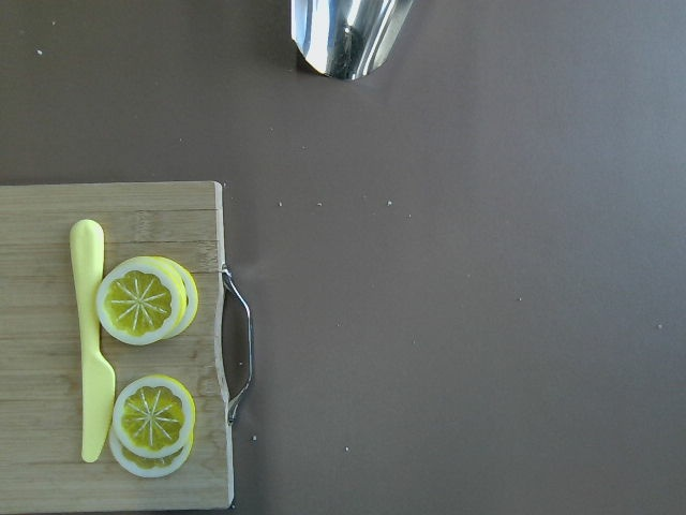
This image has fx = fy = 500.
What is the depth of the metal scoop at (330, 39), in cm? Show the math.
True span ≈ 7.2 cm
Edge pixels: (293, 39), (396, 39)
Span in the image = 396 - 293 = 103 px
Distance = focal length * true span / span in the image = 500 * 7.2 / 103 = 35.0 cm
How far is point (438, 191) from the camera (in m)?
0.37
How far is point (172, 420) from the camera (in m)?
0.35
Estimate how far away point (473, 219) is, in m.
0.37
